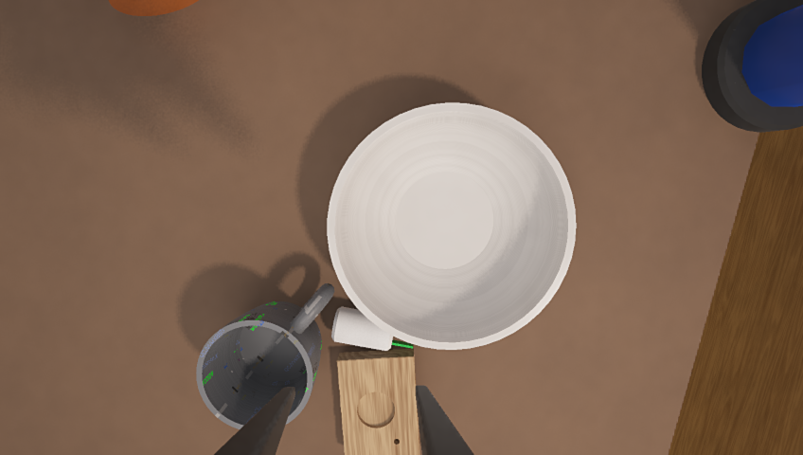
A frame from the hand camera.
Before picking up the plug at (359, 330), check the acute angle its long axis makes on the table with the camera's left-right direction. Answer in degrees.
~10°
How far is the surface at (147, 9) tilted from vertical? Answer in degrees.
~0°
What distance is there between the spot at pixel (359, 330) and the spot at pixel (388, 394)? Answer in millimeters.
~56 mm
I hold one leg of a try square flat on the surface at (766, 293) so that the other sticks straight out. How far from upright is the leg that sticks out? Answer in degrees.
~90°
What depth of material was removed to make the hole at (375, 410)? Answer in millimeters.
~4 mm
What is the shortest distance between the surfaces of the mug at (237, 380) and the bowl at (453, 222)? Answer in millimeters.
~12 mm
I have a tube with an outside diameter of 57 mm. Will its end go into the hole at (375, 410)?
no
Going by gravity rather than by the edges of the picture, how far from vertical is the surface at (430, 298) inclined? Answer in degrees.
~49°
